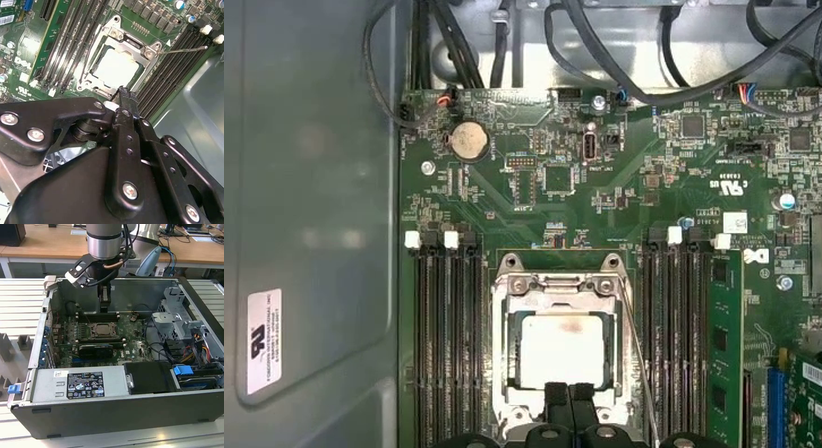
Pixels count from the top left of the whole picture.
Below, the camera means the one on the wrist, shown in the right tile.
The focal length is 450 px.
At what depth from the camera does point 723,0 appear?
0.259 meters

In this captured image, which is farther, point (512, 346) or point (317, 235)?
point (512, 346)

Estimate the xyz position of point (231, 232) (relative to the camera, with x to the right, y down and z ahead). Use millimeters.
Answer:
(-82, 2, 129)

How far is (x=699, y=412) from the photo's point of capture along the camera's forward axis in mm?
234

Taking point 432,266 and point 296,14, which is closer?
point 296,14

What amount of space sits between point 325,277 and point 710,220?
0.627 ft

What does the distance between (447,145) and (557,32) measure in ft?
0.310

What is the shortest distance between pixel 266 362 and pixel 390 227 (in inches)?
4.40

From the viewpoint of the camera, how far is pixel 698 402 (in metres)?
0.235

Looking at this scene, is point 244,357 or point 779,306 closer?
point 244,357

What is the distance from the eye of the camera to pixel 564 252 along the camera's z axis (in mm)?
245

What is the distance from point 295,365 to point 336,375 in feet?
0.105

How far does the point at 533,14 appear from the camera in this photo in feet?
0.871

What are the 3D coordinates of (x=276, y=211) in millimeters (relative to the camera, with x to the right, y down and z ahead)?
(-80, -4, 150)

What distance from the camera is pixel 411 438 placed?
0.810ft

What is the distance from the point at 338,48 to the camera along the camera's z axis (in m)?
0.191

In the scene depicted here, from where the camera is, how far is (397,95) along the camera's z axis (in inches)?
9.99
